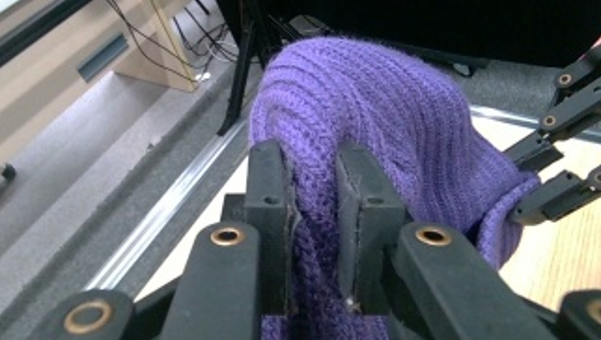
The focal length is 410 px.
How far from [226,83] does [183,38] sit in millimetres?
505

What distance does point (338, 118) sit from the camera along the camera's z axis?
11.0cm

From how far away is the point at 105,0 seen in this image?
4.081ft

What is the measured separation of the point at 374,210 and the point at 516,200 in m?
0.164

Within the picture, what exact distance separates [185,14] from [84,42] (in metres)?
0.950

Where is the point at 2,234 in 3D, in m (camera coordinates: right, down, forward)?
(-1.061, 0.231, 1.361)

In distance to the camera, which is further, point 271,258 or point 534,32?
point 534,32

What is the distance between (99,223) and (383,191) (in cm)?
142.6

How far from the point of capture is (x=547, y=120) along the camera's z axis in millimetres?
216

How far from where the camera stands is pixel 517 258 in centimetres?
43.0

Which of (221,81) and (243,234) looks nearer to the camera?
(243,234)

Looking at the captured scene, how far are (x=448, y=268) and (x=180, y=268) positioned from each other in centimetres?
46.7

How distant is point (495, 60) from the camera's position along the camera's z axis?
143.0cm

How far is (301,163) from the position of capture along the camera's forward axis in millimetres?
97

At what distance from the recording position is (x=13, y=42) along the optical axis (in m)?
0.777

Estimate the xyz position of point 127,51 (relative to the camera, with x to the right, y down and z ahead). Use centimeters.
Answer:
(-61.5, -42.2, 137.2)

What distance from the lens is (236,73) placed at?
1.420m

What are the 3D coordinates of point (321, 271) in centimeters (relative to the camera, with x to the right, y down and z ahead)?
(0.5, 2.3, 9.2)

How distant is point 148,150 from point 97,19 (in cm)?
49.1

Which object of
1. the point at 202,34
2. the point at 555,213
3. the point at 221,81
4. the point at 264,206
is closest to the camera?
the point at 264,206

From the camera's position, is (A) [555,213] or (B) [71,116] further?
(B) [71,116]

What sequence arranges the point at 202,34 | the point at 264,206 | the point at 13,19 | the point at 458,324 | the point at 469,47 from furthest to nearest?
1. the point at 202,34
2. the point at 469,47
3. the point at 13,19
4. the point at 264,206
5. the point at 458,324

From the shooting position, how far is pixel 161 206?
131.6cm
